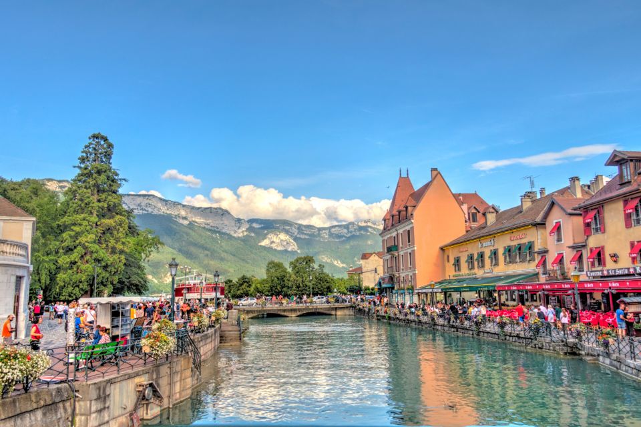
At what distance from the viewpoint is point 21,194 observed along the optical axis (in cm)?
5772

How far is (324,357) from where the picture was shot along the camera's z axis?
110 feet

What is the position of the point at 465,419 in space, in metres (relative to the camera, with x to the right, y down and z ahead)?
(4.81, 6.86, 16.75)

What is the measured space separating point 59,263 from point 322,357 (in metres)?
30.4

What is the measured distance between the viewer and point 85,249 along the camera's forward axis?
51.1 m

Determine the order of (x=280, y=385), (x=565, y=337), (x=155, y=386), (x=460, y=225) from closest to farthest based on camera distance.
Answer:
1. (x=155, y=386)
2. (x=280, y=385)
3. (x=565, y=337)
4. (x=460, y=225)

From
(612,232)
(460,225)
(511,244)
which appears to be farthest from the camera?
(460,225)

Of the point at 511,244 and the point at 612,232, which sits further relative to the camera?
the point at 511,244

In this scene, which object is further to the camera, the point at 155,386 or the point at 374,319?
the point at 374,319

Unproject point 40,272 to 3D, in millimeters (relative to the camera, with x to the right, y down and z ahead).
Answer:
(-27246, 5748, 48938)

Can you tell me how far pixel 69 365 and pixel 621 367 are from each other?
22.0m

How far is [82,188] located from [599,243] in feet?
160

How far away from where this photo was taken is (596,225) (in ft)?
119

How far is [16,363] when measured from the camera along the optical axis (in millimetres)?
10984

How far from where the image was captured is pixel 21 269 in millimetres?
26141

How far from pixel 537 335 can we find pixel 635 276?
655 cm

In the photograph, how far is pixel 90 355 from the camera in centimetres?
1516

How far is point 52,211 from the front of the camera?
185 ft

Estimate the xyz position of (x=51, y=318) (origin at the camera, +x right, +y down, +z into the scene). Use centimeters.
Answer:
(-2319, 907, 4341)

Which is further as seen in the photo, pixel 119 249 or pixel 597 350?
pixel 119 249

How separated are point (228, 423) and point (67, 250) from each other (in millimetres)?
41465

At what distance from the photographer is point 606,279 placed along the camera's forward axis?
31859mm

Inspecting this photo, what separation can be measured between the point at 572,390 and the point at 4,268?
26304mm
